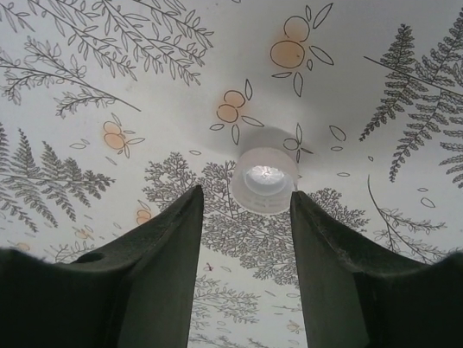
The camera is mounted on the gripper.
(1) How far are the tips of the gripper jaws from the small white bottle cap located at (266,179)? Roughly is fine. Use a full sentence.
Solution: The small white bottle cap located at (266,179) lies roughly 2 centimeters from the fingertips.
